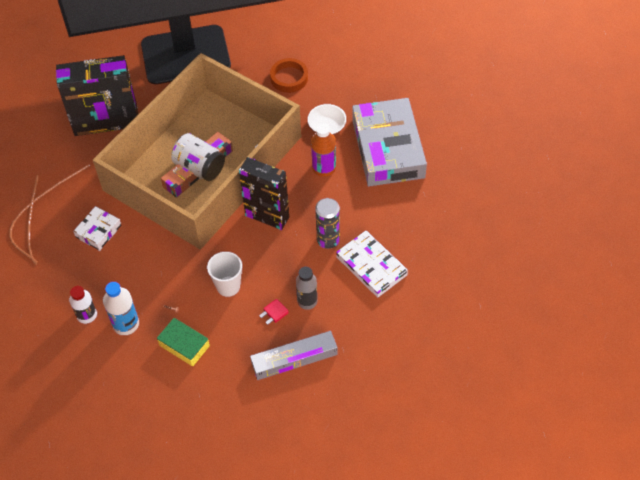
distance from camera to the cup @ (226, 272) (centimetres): 236
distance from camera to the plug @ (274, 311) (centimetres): 231
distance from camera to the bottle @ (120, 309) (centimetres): 221
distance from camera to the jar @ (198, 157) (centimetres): 246
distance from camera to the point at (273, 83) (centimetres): 267
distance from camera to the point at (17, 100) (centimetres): 268
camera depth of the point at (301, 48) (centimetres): 276
